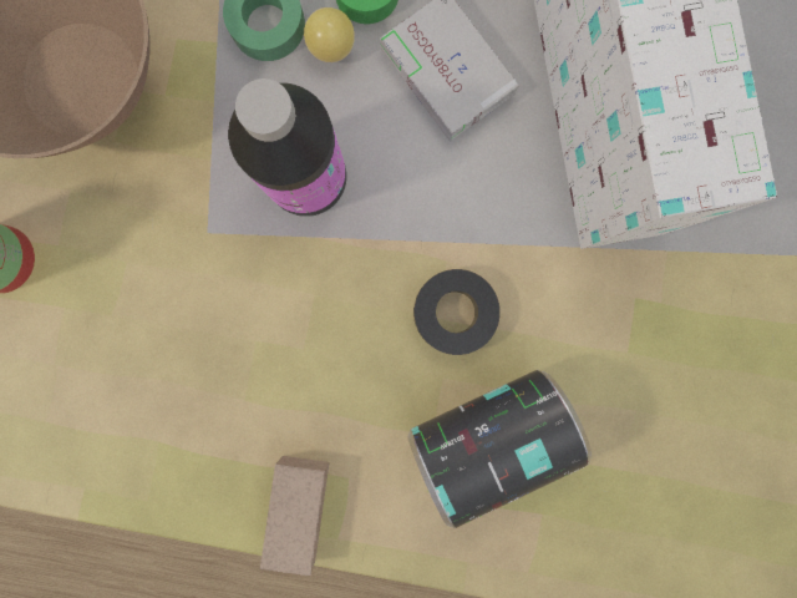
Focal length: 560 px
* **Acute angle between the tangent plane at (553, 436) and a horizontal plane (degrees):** 1
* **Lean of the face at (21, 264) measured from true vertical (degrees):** 1
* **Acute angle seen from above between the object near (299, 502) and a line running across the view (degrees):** 82
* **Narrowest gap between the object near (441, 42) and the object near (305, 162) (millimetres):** 76
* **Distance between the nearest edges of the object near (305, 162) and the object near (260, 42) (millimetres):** 65
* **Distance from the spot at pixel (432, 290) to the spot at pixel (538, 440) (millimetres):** 132
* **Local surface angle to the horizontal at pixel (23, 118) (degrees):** 59
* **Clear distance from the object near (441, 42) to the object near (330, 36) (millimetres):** 20
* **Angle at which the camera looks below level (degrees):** 88
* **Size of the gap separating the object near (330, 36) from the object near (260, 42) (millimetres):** 6
